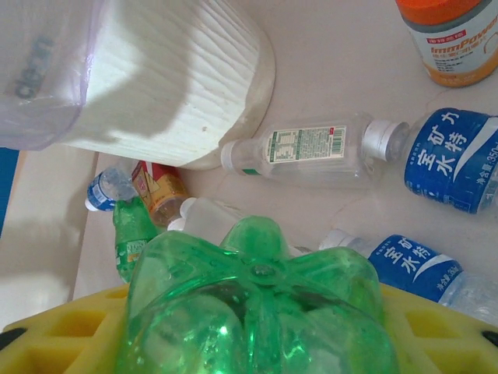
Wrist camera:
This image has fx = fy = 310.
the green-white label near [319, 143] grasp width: 0.03 m
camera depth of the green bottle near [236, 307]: 0.06 m
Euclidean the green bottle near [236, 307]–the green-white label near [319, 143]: 0.21 m
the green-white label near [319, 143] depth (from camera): 0.25 m
